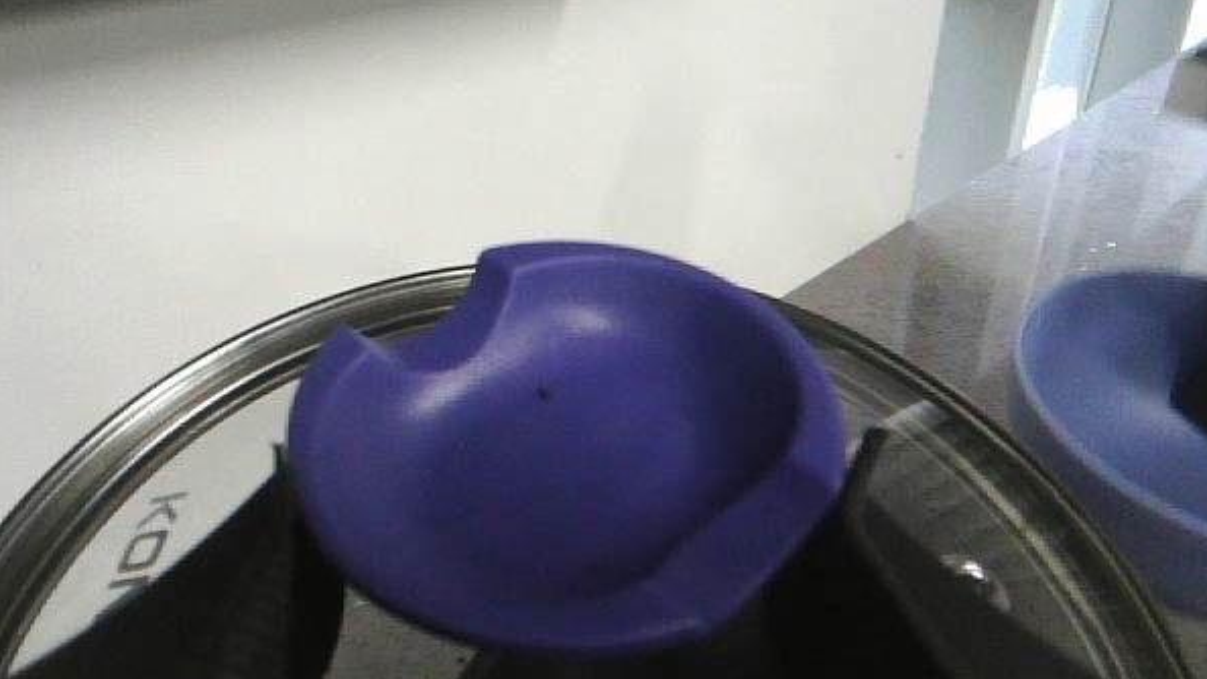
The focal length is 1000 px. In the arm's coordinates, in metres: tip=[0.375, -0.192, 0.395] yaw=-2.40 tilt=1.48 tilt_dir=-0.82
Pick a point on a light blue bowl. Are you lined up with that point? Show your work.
Light blue bowl: at (1108, 344)
Where the gripper would land if lowered straight down: (562, 519)
Offset right in the image ≈ 0.213 m
Offset up in the image ≈ 0.249 m
Image right, in the arm's axes = (cos(yaw), sin(yaw)) = (cos(-2.40), sin(-2.40)) = (-0.737, -0.675)
Image up, in the arm's axes = (-sin(yaw), cos(yaw)) = (0.675, -0.737)
Move = offset right · image right + offset up · image up = 0.213 · (-0.737, -0.675) + 0.249 · (0.675, -0.737) = (0.011, -0.327) m
Goal = tip + move = (0.375, -0.192) + (0.011, -0.327) = (0.386, -0.519) m
Length of the move = √(0.011² + (-0.327)²) = 0.327 m
Lined up (within 0.02 m)? 0.327 ≥ 0.02, so no
